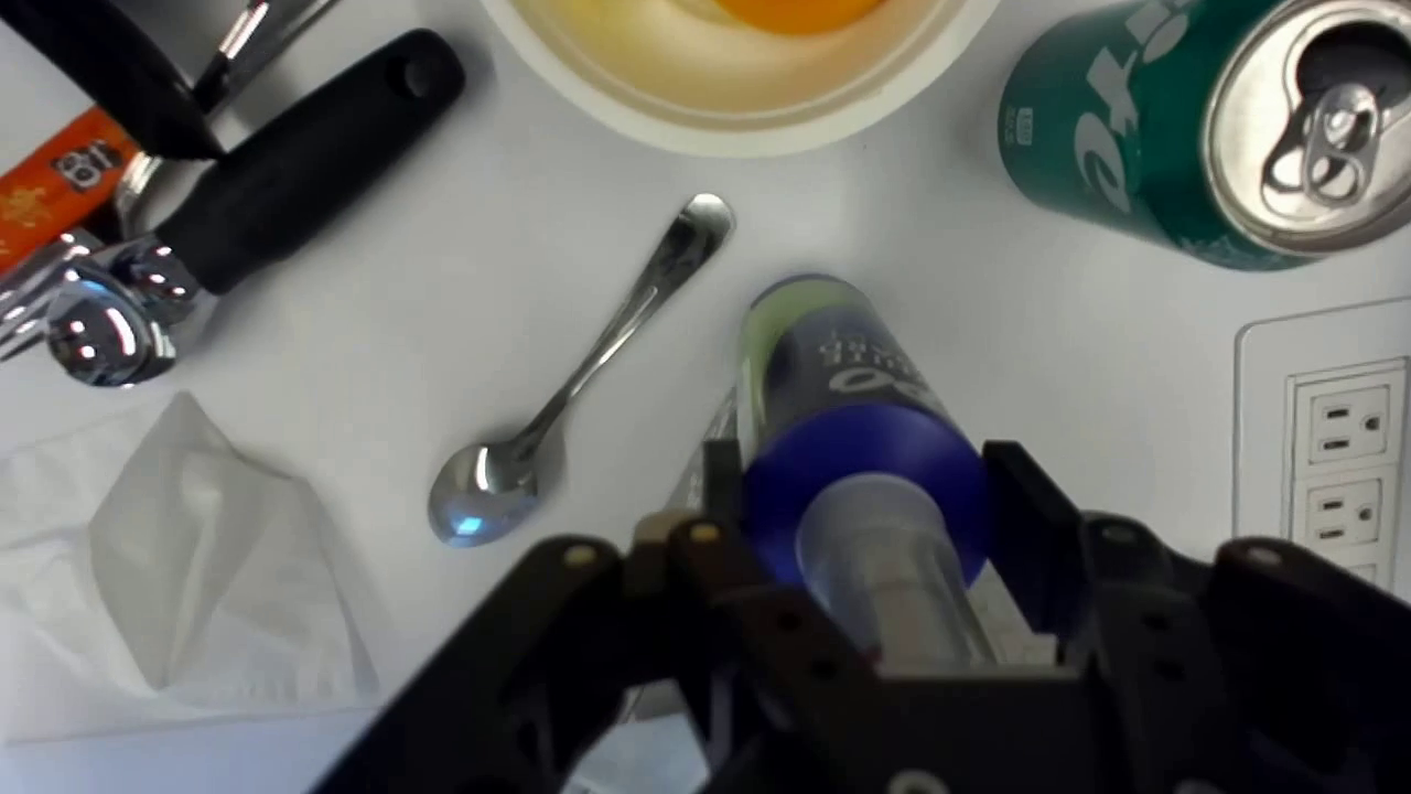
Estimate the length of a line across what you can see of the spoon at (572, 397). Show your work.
True size: about 16.8 cm
Endpoints: (441, 538), (733, 224)
Size in pixels = sqrt((733 - 441)^2 + (538 - 224)^2) = 429 px
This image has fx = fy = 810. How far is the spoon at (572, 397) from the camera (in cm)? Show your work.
Distance from the camera = focal length * true size / size in pixels = 810 * 16.8 / 429 = 31.7 cm
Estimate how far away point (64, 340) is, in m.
0.285
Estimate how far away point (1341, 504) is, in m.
0.319
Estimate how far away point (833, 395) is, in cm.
16.0
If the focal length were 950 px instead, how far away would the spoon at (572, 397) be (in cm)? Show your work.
Distance from the camera = focal length * true size / size in pixels = 950 * 16.8 / 429 = 37.2 cm
